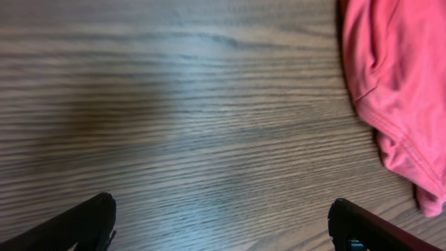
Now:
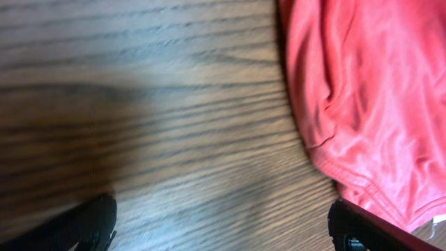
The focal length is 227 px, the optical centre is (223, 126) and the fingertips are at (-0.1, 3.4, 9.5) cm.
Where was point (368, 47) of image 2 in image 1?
[408, 28]
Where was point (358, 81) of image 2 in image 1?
[398, 55]
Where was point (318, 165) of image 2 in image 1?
[361, 114]
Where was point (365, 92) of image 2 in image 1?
[404, 63]
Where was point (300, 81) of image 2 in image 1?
[352, 50]
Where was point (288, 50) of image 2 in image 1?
[344, 27]
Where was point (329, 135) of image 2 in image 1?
[372, 87]
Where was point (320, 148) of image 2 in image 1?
[364, 98]
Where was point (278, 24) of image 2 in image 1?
[338, 8]
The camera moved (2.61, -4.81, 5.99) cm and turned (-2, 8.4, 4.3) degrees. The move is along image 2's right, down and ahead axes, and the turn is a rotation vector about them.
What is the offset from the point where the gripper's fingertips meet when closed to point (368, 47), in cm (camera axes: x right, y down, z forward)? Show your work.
Match in image 1: (408, 28)
Lens distortion: small
Without the rotation = (408, 28) rotated by (2, -8.4, -4.3) degrees = (353, 17)
Parallax in y = 17 - 47 = -30 px
Pixels from centre = 17 - 126 = -109 px
Depth = (focal length * move down - pixels from centre * move ahead) / parallax = (227 * (-4.81) - (-109) * 5.99) / (-30) = (-1091.87 - (-652.91)) / (-30) = -438.96 / (-30) = 14.6 cm
Right of the camera = (x - centre x) * depth / focal length = (368 - 223) * 14.6 / 227 = 9.3 cm
Down from the camera = (y - centre y) * depth / focal length = (47 - 126) * 14.6 / 227 = -5.1 cm
Offset = (right, down, depth) - fingertips = (9.3, -5.1, 14.6) - (-0.1, 3.4, 9.5) = (9.4, -8.5, 5.1) cm
If I closed now, would that point be between the fingertips? no
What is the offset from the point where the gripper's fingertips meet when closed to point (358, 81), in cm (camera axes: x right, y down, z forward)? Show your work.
Match in image 1: (398, 55)
Lens distortion: small
Without the rotation = (398, 55) rotated by (2, -8.4, -4.3) degrees = (346, 42)
Parallax in y = 42 - 81 = -39 px
Pixels from centre = 42 - 126 = -84 px
Depth = (focal length * move down - pixels from centre * move ahead) / parallax = (227 * (-4.81) - (-84) * 5.99) / (-39) = (-1091.87 - (-503.16)) / (-39) = -588.71 / (-39) = 15.1 cm
Right of the camera = (x - centre x) * depth / focal length = (358 - 223) * 15.1 / 227 = 9.0 cm
Down from the camera = (y - centre y) * depth / focal length = (81 - 126) * 15.1 / 227 = -3.0 cm
Offset = (right, down, depth) - fingertips = (9.0, -3.0, 15.1) - (-0.1, 3.4, 9.5) = (9.1, -6.4, 5.6) cm
If I closed now, would that point be between the fingertips? no
